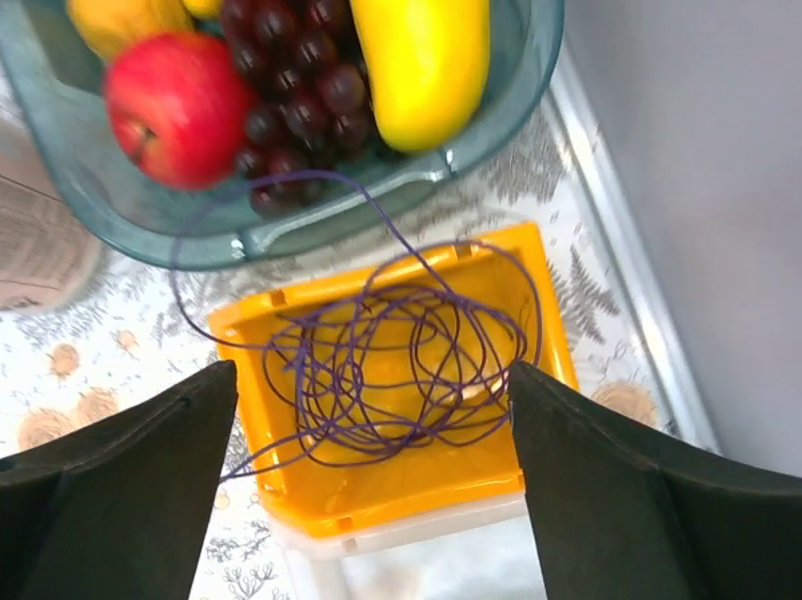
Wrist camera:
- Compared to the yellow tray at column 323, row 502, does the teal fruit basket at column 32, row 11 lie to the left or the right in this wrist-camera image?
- Left.
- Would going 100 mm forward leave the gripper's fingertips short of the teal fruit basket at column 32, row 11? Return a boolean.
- True
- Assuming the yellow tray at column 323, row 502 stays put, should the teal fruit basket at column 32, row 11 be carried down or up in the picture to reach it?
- Down.
